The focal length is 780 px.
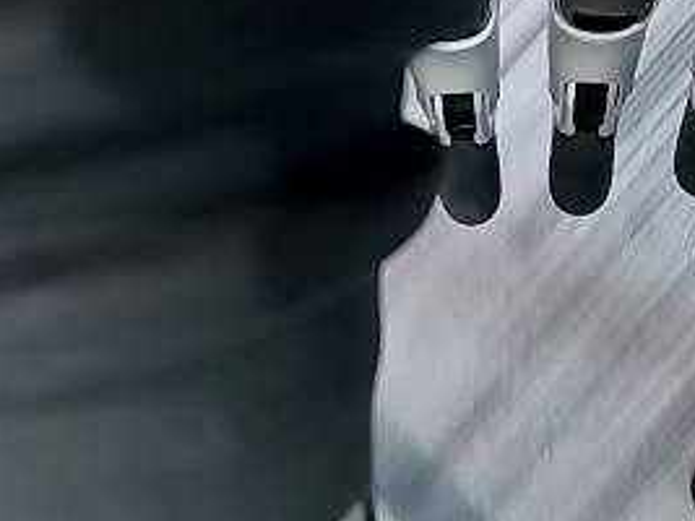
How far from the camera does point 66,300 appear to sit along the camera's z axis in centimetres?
5.4

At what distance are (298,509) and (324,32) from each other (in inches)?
1.40

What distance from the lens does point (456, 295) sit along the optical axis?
651 millimetres

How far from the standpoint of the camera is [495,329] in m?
0.628

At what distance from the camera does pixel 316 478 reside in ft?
0.208

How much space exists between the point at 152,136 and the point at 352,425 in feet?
0.095

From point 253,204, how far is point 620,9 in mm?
104

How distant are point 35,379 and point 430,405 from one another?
24.02 inches

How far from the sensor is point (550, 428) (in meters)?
0.592

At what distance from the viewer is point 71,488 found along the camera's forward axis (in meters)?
0.060

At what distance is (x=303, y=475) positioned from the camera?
0.063m

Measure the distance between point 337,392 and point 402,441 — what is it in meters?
0.611

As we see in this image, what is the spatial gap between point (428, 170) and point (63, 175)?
2.8 centimetres

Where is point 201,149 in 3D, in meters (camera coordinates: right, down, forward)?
(-0.009, -0.007, 0.054)

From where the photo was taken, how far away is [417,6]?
0.062m

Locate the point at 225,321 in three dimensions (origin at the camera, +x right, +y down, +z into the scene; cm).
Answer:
(-0.8, 0.4, 5.7)

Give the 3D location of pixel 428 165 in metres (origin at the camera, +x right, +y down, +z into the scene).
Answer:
(0.007, -0.008, 0.067)

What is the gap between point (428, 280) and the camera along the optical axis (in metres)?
0.668
